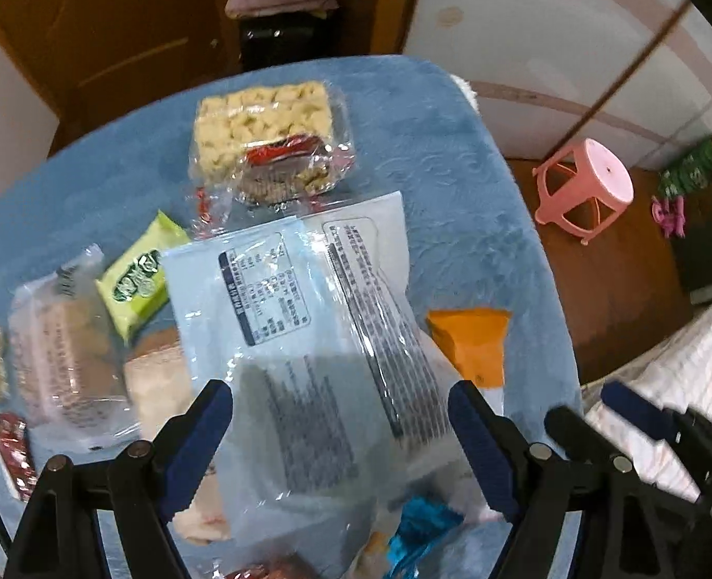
### What's the depth of the yellow puffed-snack pack at 262,124 in this frame?
16.3 centimeters.

### Tell me the distance between the camera and the green packet at 139,280.
14.8 centimeters.

### distance camera the spot at pixel 289,349
12.6 centimeters.

### Tell me the distance from the viewpoint to the blue table cover at 444,155.
20.2 centimeters.

### Is the distance from the camera to the spot at pixel 218,139 smaller than the distance from the camera to the spot at pixel 139,66?
Yes.

